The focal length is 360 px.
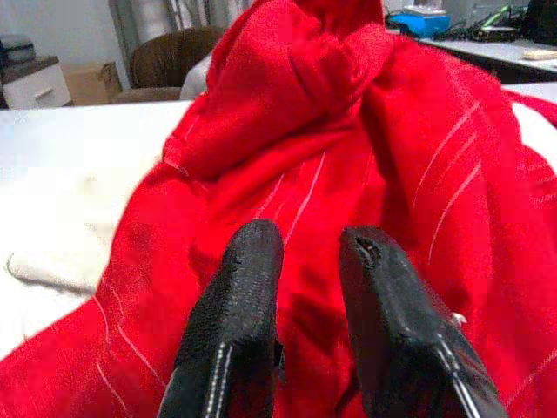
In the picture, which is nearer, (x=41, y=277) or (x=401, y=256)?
(x=401, y=256)

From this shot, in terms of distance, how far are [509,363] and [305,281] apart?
0.211 ft

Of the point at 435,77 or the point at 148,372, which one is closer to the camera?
the point at 148,372

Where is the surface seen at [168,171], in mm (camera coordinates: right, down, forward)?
(-59, -20, 179)

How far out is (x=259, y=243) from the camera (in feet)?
0.265

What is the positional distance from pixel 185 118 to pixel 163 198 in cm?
4.9

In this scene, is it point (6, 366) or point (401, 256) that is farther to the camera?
point (6, 366)

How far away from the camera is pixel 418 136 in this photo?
13.6cm

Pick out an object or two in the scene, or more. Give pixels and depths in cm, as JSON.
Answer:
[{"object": "red garment", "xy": [365, 131], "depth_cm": 15.5}]

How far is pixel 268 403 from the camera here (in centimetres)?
6.7

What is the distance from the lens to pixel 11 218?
28.6cm

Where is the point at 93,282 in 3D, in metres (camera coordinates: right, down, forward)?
(-0.111, 0.041, 0.206)

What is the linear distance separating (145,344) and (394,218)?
98 millimetres

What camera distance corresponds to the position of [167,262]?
138mm

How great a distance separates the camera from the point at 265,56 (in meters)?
0.153

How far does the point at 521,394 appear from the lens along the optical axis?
4.02 inches

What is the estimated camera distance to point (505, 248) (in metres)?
0.116

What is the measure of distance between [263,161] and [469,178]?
0.270ft
